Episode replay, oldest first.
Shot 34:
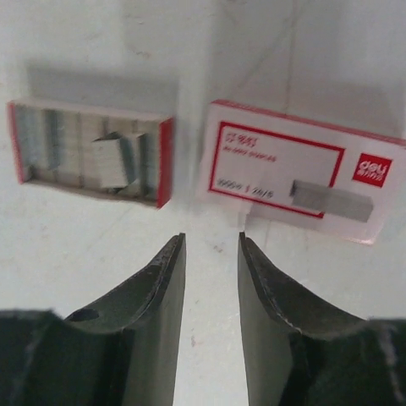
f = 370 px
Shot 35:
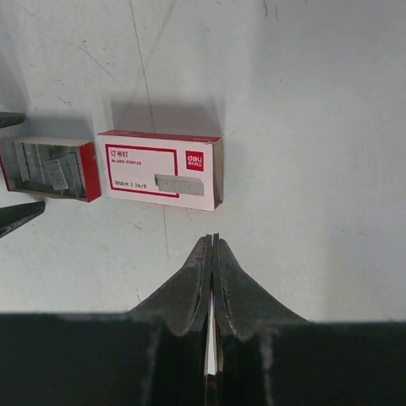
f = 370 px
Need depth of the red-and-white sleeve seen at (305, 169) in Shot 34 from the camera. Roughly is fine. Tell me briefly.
About 0.12 m from the camera.
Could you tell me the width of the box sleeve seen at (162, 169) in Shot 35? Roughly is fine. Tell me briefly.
roughly 0.04 m
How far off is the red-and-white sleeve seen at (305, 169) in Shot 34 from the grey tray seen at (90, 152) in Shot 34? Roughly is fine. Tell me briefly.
Best guess: 0.09 m.
